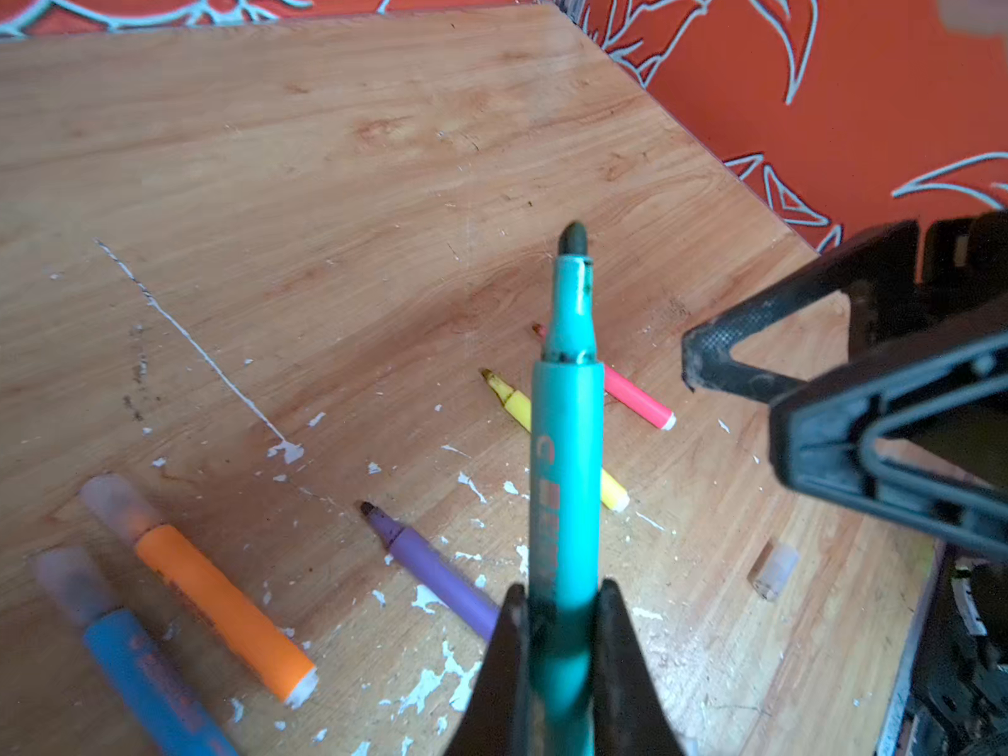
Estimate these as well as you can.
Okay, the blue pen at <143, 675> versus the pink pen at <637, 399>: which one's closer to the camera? the blue pen
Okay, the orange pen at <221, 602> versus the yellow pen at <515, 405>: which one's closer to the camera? the orange pen
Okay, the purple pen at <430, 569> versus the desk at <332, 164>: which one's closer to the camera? the purple pen
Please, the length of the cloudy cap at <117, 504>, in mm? 35 millimetres
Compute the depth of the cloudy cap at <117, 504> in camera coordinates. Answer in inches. 7.6 inches
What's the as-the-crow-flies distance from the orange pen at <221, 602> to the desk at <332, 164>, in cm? 29.1 centimetres
